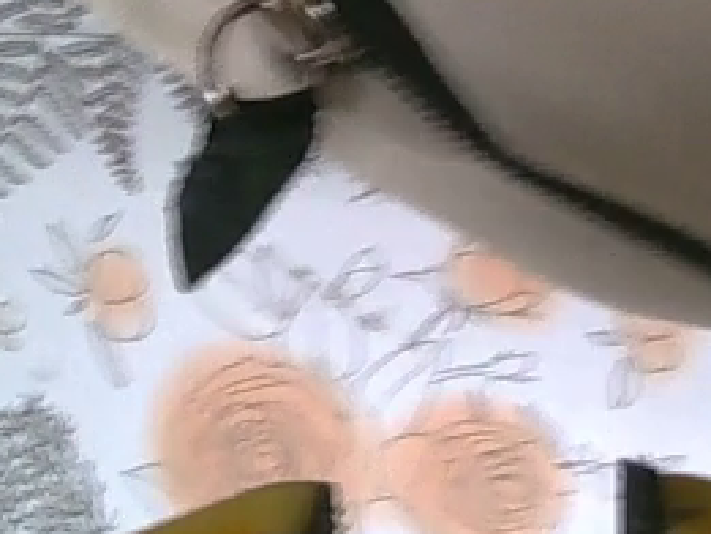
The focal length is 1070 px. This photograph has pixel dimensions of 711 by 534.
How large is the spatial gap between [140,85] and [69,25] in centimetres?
1.8

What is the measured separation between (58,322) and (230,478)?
0.044 metres

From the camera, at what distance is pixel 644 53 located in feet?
0.449

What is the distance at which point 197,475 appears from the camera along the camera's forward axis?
208 millimetres

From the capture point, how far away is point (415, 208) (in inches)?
7.18

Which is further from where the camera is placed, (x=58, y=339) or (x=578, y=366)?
(x=58, y=339)

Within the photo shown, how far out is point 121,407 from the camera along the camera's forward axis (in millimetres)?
210

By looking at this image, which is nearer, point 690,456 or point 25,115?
point 690,456

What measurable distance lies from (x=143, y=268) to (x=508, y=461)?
75 millimetres

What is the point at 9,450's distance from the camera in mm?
219

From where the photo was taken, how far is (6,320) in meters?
0.214

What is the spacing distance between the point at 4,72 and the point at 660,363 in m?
0.131

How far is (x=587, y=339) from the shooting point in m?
0.181

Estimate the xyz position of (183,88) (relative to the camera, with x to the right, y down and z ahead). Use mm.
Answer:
(-31, -32, 194)

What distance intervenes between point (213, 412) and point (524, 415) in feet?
0.189

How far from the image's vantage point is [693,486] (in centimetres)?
8.6

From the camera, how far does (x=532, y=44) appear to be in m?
0.142

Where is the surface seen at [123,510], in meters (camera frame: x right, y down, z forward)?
(-0.043, 0.045, 0.214)

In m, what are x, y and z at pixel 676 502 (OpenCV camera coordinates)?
(0.025, 0.018, 0.083)

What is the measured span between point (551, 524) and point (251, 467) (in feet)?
0.182
